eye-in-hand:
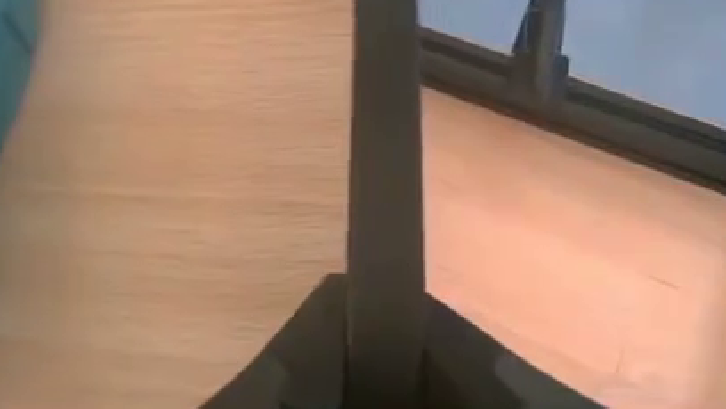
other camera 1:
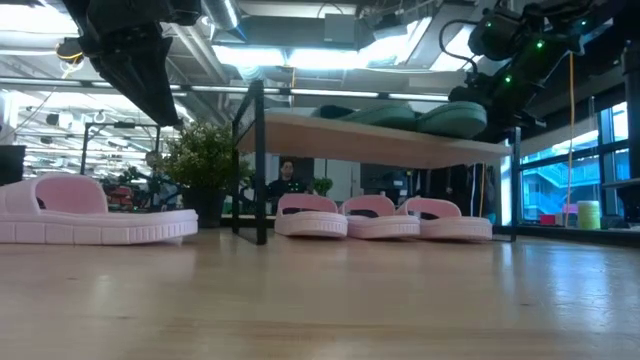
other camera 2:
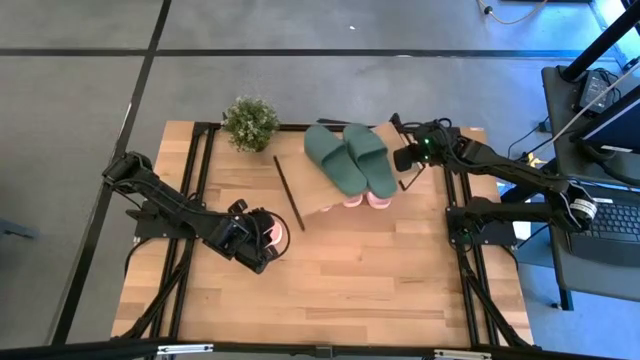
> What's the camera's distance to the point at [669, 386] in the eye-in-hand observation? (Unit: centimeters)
25.3
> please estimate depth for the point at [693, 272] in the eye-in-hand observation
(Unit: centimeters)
27.7
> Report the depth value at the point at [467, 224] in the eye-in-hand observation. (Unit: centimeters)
28.7
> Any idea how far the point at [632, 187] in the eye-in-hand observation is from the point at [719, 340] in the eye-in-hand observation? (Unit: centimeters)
7.9
